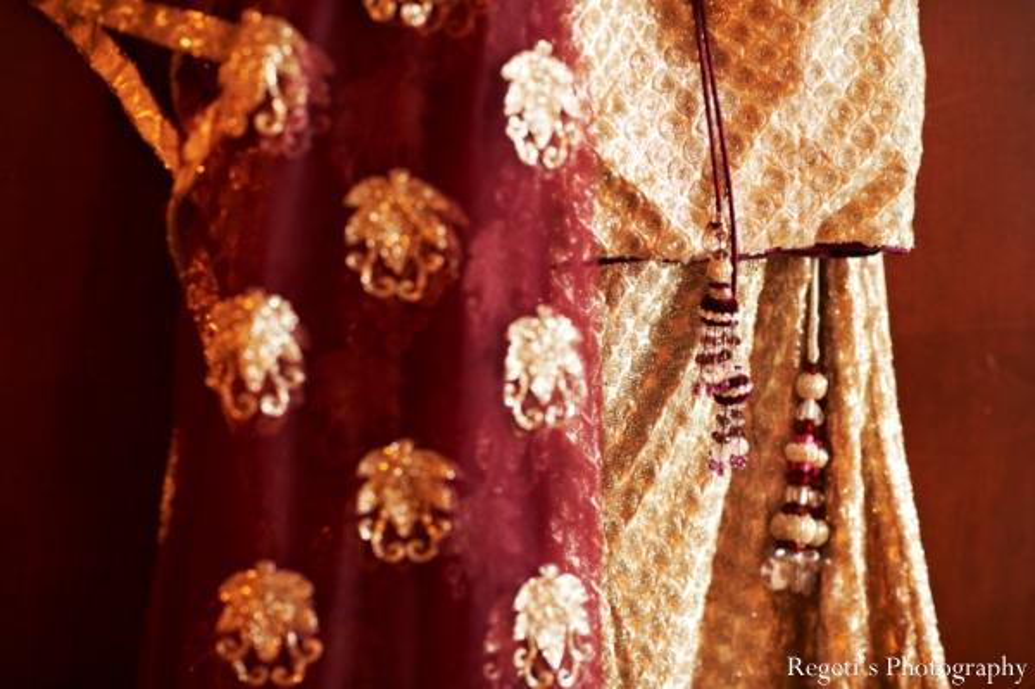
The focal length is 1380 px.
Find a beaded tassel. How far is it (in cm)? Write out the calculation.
Location: (804, 474)
Edges: (794, 591), (818, 263)
Size in pixels = √((818 − 794)² + (591 − 263)²) = 329 px
Actual size ≈ 19.0 cm
Distance = focal length × actual size ÷ size in pixels = 1380 × 19.0 ÷ 329 = 79.7 cm
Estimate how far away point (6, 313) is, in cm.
64.0
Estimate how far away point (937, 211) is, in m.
0.878
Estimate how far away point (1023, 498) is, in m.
0.875
